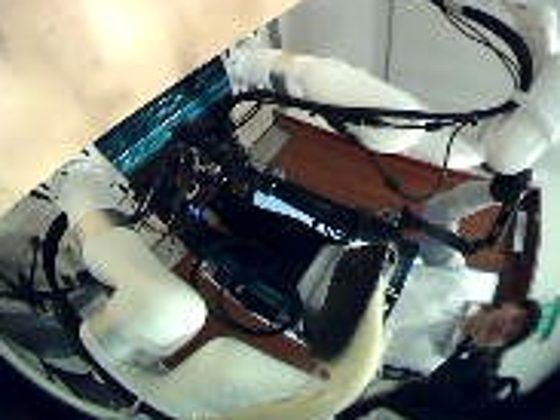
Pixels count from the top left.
Compared with point 341,93, is point 175,136 closer to the camera?
No.

Compared with point 454,96, is point 353,182 closer to the camera?
No.

Compared with point 240,170, is point 356,19 closer to the camera?
No.

what depth is point 136,53 at
Tell me briefly.
Depth: 26.6 cm.

Point 136,53 from point 175,136, distance? Tell me briefly.
Just about 23.1 cm.

Give the 3D distance separating point 341,93 and point 356,19. Tell me briefly.
~97.6 cm

